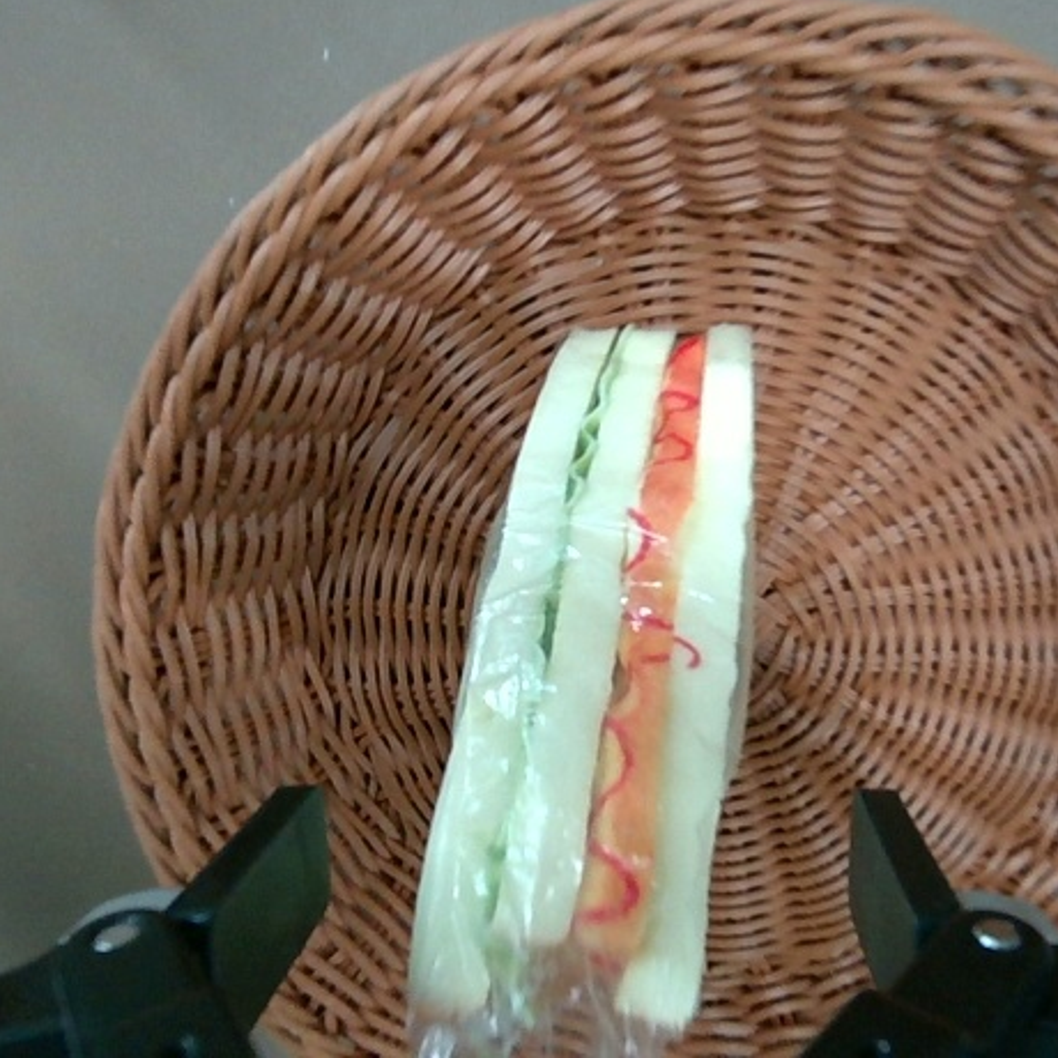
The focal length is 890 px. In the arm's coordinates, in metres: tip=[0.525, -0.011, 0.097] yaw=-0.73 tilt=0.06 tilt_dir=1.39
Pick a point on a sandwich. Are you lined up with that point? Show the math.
Sandwich: at (603, 716)
Spot straight below the gripper: (595, 803)
Error right in the image ≈ 0.002 m
Error up in the image ≈ 0.018 m
Image right, in the arm's axes = (cos(yaw), sin(yaw)) = (cos(-0.73), sin(-0.73)) = (0.745, -0.667)
Image up, in the arm's axes = (-sin(yaw), cos(yaw)) = (0.667, 0.745)
Move = error right × image right + error up × image up = 0.002 × (0.745, -0.667) + 0.018 × (0.667, 0.745) = (0.013, 0.012) m
New position = tip + move = (0.525, -0.011) + (0.013, 0.012) = (0.538, 0.001) m
Length of the move = √(0.013² + 0.012²) = 0.018 m
Lined up (within 0.02 m)? 0.018 < 0.02, so yes
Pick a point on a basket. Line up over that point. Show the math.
Basket: at (1024, 415)
Spot straight below the gripper: (595, 803)
Error right in the image ≈ 0.107 m
Error up in the image ≈ 0.069 m
Image right, in the arm's axes = (cos(yaw), sin(yaw)) = (cos(-0.73), sin(-0.73)) = (0.745, -0.667)
Image up, in the arm's axes = (-sin(yaw), cos(yaw)) = (0.667, 0.745)
Move = error right × image right + error up × image up = 0.107 × (0.745, -0.667) + 0.069 × (0.667, 0.745) = (0.126, -0.020) m
New position = tip + move = (0.525, -0.011) + (0.126, -0.020) = (0.651, -0.031) m
Length of the move = √(0.126² + (-0.020)²) = 0.128 m
Lined up to begin with (within 0.02 m)? 0.128 ≥ 0.02, so no
